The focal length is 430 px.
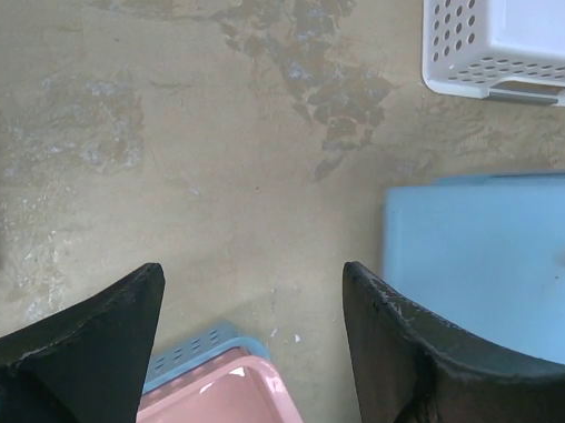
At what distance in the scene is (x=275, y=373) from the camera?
26.3 cm

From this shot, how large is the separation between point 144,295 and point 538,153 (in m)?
0.443

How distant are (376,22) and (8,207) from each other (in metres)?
0.352

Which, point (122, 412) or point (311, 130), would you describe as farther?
point (311, 130)

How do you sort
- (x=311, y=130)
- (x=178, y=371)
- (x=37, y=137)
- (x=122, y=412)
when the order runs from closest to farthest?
(x=122, y=412), (x=178, y=371), (x=37, y=137), (x=311, y=130)

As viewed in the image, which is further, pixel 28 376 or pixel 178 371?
pixel 178 371

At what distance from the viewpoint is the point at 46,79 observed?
33.3 cm

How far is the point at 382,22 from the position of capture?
0.397 metres

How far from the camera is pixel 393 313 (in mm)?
98

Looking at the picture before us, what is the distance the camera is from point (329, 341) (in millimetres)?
391

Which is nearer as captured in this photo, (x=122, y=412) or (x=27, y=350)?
(x=27, y=350)

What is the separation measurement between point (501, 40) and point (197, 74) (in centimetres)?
24.3

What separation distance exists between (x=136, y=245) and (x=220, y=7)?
0.214 meters

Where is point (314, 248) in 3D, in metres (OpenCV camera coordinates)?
(0.028, 0.032, 0.386)

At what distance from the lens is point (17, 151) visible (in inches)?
12.98

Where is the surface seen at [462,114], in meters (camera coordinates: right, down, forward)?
(0.174, -0.094, 0.418)

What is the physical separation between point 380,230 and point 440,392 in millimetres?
341

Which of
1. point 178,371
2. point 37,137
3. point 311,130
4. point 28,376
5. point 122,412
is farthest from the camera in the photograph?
point 311,130

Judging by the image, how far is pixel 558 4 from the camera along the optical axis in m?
0.341

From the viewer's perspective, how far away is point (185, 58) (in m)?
0.357

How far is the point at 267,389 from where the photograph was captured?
26.4cm

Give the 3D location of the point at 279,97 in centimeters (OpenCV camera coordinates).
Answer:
(-0.3, -10.0, 37.6)

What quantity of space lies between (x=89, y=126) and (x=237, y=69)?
0.131m
